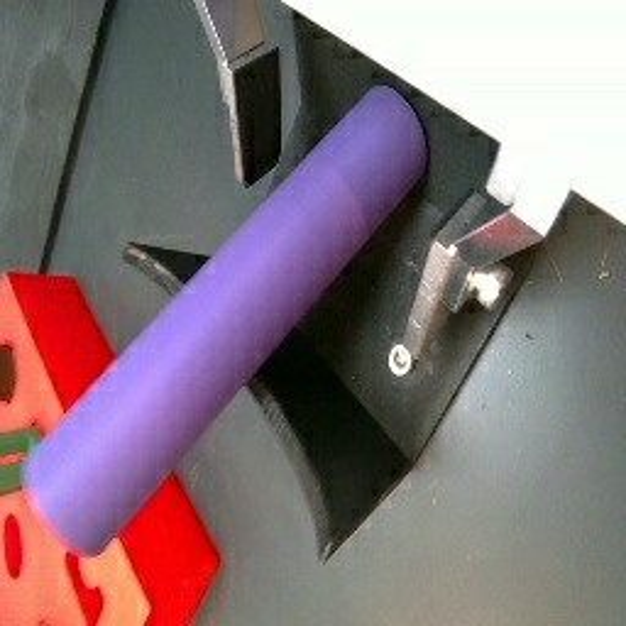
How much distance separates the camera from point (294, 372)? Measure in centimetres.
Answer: 15.9 centimetres
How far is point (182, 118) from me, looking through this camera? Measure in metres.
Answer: 0.253 metres
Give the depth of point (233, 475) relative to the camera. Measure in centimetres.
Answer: 22.7 centimetres
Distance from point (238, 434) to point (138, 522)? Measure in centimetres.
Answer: 6.8 centimetres
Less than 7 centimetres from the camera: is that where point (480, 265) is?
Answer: no
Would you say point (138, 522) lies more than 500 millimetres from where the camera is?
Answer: no
